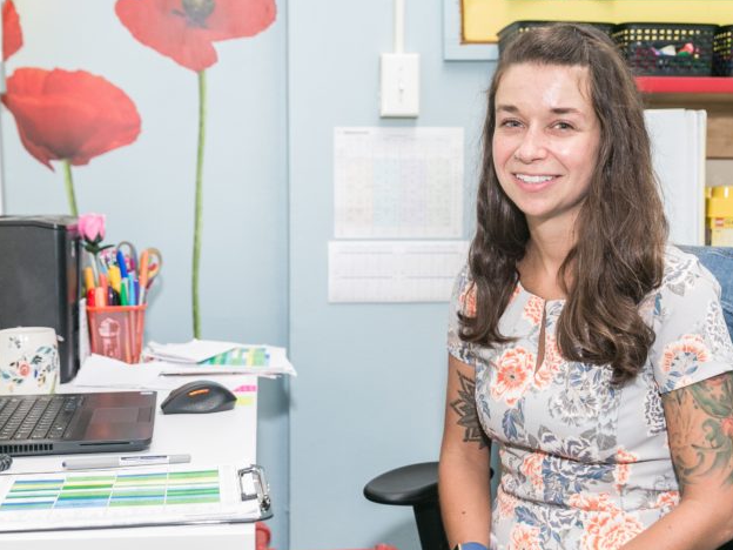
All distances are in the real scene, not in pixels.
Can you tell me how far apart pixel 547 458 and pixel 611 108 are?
1.52 feet

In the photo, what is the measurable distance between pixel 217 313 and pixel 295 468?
391 millimetres

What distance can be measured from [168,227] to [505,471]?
1064mm

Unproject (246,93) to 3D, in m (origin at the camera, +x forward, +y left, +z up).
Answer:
(2.03, 0.27, 0.41)

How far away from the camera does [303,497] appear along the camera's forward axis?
6.68 feet

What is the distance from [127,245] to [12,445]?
35.1 inches

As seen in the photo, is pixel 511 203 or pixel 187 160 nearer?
pixel 511 203

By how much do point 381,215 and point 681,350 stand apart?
97 cm

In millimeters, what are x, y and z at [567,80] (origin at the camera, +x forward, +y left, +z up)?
(1191, -260, 251)

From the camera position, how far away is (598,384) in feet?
3.85

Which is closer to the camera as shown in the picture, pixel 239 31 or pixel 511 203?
pixel 511 203

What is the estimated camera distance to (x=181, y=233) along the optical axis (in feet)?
6.71

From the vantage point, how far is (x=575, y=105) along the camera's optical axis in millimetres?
1189

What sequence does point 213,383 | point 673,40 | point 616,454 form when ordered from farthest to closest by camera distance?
point 673,40, point 213,383, point 616,454

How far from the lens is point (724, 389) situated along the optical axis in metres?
1.12

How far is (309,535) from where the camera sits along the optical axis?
2.05 metres

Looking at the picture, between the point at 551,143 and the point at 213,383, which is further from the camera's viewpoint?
the point at 213,383

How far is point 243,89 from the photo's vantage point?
2.03 metres

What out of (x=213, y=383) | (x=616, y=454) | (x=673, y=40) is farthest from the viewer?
(x=673, y=40)

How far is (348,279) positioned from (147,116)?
57 cm

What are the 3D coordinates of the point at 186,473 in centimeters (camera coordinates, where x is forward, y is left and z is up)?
(108, 22, -24)

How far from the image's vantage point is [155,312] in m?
2.06

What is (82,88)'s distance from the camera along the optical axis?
6.53 feet
